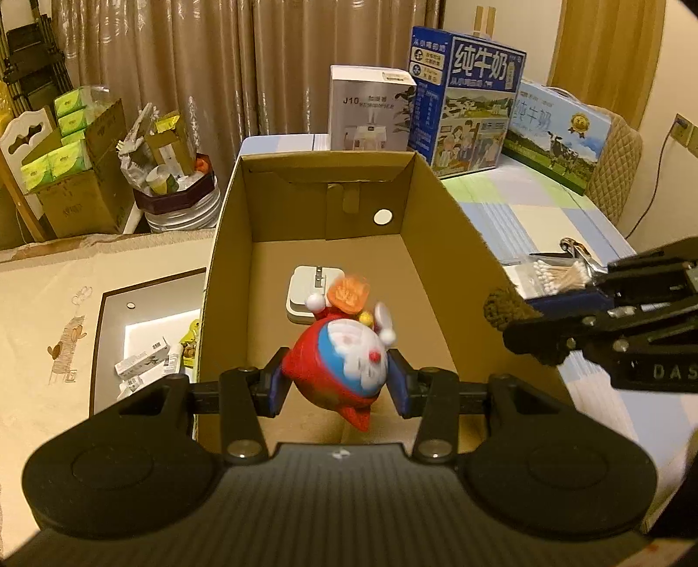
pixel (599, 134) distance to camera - 0.50 metres.
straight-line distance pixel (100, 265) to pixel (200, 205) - 0.39 metres.
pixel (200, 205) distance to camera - 1.01 metres.
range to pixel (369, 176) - 0.38 metres.
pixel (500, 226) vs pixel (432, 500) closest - Pixel (432, 500).
